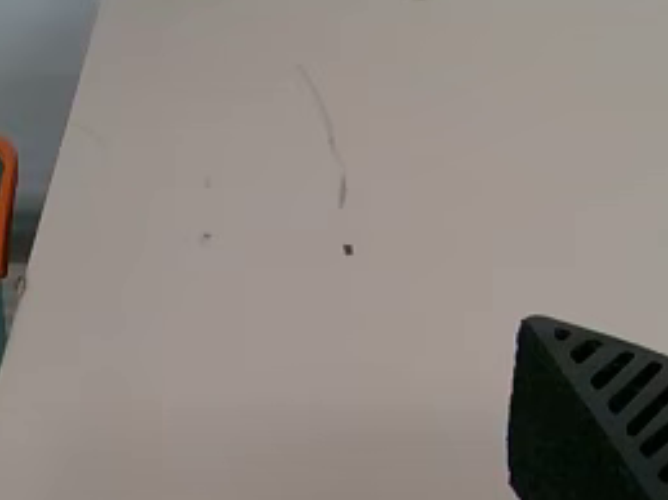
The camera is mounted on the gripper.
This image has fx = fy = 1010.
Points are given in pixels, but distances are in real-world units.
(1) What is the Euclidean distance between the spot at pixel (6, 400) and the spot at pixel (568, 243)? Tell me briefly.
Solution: About 0.233 m apart.
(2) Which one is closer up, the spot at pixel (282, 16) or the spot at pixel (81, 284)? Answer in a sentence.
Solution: The closer one is the spot at pixel (81, 284).
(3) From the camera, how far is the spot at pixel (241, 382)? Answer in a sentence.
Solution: The camera is 0.362 m from the spot at pixel (241, 382).
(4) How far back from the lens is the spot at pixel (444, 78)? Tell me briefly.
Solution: Roughly 0.502 m from the viewpoint.
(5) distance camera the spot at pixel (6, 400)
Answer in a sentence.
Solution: That's 0.349 m.
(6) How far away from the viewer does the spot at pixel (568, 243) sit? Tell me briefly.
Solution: Maybe 0.425 m.
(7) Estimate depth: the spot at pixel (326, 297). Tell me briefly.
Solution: Approximately 0.395 m.
